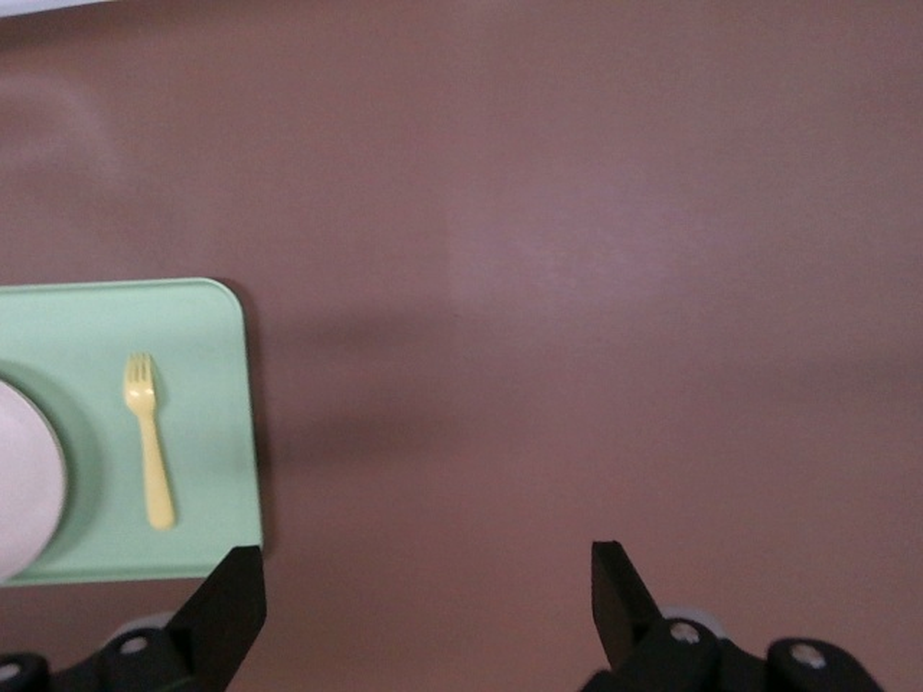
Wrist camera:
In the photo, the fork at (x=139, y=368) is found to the left of the gripper.
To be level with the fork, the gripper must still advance 32 cm.
